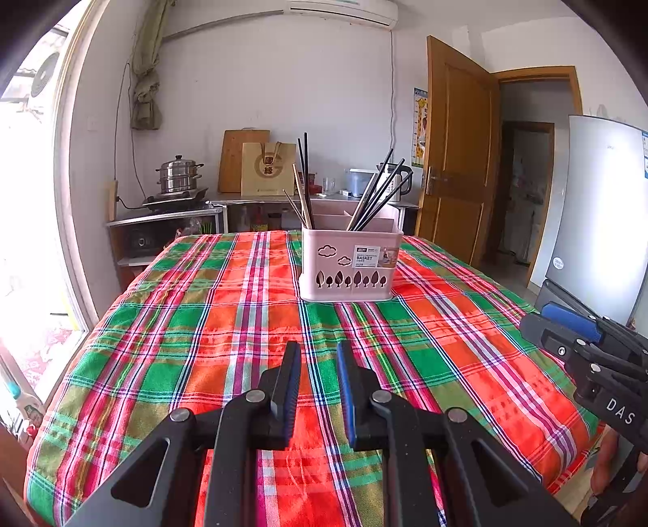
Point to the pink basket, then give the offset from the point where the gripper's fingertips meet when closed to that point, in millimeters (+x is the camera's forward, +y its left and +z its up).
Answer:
[350,266], offset (226, -43, 60)

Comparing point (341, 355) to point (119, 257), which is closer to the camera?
point (341, 355)

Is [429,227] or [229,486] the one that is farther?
[429,227]

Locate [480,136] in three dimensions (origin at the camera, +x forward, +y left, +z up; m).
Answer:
(1.276, -1.138, 1.053)

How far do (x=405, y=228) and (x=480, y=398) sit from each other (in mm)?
1394

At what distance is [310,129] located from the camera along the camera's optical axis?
1.46 meters

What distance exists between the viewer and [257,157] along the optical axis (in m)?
1.24

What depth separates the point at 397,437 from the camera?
0.193 feet

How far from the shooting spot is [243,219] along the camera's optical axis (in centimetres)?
149.1

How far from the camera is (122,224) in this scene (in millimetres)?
1036

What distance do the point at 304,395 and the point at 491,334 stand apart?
0.938ft

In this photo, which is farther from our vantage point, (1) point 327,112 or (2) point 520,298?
(1) point 327,112

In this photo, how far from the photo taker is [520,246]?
2.94 meters

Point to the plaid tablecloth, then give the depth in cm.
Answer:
[227,324], 29.8 cm

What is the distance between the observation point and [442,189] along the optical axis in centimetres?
137.3

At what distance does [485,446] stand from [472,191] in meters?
1.89

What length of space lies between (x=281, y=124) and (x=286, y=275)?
144.6cm

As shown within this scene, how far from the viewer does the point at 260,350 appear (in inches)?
10.51

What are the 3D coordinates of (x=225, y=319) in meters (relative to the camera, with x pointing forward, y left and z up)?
(0.309, 0.126, -0.047)
